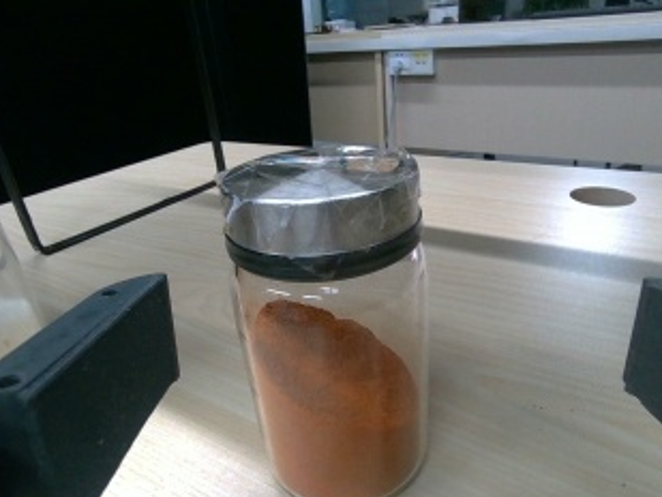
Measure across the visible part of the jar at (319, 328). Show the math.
Real size ≈ 7.4 cm
Edges: (240, 338), (426, 317)
Size in the image = √((426 − 240)² + (338 − 317)²) = 187 px
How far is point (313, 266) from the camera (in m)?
0.154
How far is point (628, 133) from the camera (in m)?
1.446
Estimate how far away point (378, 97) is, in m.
1.870
